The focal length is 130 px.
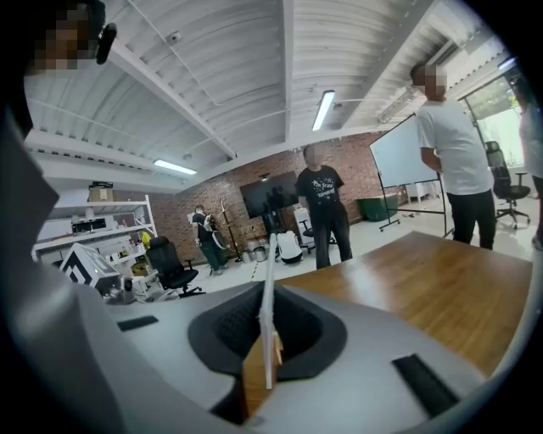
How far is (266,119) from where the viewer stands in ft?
7.549

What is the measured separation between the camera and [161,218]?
3.667m

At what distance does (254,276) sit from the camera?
2.159 metres

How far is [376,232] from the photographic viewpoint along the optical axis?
2.073 meters

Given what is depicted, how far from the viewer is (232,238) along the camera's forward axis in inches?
125.04

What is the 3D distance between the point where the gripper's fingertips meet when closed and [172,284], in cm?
208.2

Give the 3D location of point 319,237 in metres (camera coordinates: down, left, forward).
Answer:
(0.252, -0.526, 1.333)

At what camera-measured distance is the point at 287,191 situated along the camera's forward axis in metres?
2.617

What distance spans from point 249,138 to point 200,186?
6.455 feet

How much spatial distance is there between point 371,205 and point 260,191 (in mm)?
2594

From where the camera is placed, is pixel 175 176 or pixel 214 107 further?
pixel 175 176

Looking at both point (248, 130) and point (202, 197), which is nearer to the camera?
point (248, 130)

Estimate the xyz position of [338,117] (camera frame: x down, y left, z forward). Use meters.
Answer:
(-2.552, -1.757, 2.657)

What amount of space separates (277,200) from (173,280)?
2309 mm

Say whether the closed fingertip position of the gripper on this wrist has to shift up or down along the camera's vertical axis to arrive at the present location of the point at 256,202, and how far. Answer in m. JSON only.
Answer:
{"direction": "up", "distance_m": 0.303}

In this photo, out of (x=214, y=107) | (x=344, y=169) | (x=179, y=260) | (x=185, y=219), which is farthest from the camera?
(x=185, y=219)

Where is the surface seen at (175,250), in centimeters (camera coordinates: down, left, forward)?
(63.2, 168.4, 190.7)

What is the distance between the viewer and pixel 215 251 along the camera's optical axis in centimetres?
284.5

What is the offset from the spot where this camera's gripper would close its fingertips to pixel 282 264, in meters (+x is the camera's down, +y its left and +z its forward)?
(0.881, -0.216, 2.215)

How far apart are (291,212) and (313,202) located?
1854 mm

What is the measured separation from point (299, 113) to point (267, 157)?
134.1 cm

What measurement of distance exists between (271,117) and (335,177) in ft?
6.603

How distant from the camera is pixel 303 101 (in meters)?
1.982

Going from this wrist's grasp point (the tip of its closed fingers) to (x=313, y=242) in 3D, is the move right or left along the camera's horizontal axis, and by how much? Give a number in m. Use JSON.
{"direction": "right", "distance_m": 0.930}

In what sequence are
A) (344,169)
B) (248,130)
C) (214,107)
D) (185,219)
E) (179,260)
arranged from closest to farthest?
(214,107) → (179,260) → (248,130) → (344,169) → (185,219)

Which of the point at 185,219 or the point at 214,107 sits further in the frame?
the point at 185,219

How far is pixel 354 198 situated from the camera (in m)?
2.995
